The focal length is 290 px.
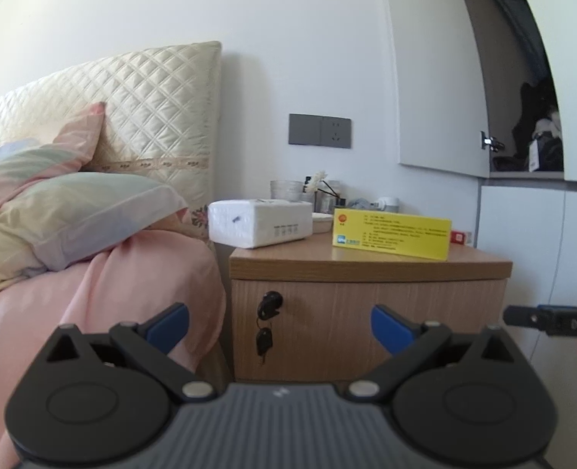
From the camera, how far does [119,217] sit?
328 mm

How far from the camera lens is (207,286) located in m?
0.465

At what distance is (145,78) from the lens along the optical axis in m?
0.545

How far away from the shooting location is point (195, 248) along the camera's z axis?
19.90 inches

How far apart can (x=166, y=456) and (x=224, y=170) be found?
2.404 ft

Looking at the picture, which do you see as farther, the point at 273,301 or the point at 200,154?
the point at 200,154

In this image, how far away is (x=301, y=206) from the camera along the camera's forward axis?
411 millimetres

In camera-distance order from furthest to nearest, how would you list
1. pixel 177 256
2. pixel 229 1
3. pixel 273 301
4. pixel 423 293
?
pixel 229 1 → pixel 177 256 → pixel 423 293 → pixel 273 301

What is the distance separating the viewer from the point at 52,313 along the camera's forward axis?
162mm

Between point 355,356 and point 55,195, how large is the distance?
1.405 feet

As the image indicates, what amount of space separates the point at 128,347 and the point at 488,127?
103.3 cm

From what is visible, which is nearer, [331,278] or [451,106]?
[331,278]

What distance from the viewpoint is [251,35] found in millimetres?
661

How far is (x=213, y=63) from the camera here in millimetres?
595

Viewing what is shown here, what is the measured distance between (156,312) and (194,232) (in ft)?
1.161

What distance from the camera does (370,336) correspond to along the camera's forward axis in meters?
0.327

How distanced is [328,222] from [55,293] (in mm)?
452

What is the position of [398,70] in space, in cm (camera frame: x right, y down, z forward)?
(32.2, -48.1, 68.0)

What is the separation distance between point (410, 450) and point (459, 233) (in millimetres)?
510

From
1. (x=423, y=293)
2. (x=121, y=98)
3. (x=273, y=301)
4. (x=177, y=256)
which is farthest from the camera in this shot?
(x=121, y=98)

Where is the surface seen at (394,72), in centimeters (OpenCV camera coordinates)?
(31.1, -47.5, 69.1)

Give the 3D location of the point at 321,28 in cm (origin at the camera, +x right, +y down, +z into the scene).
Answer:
(9.9, -60.9, 66.7)

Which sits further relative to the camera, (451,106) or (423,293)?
(451,106)
